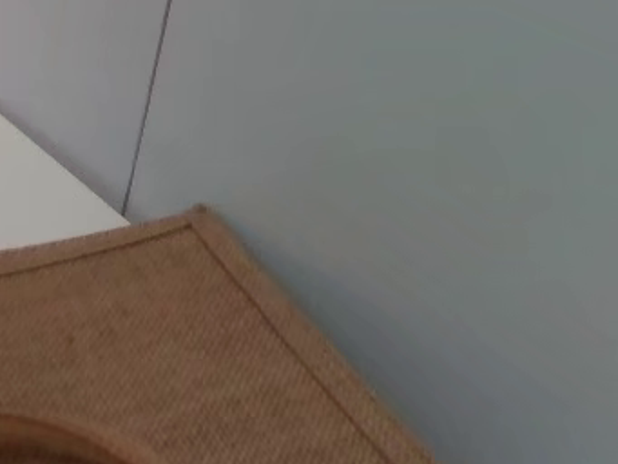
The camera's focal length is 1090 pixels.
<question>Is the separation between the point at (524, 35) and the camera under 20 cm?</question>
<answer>no</answer>
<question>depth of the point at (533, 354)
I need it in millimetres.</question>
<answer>about 414 mm</answer>
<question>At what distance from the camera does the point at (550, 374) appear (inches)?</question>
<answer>about 16.1 in</answer>
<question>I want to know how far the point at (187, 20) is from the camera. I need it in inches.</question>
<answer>about 20.3 in</answer>
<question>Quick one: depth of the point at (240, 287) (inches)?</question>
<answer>about 19.4 in</answer>
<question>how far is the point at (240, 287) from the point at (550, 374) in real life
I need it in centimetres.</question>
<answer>about 14.8 cm</answer>
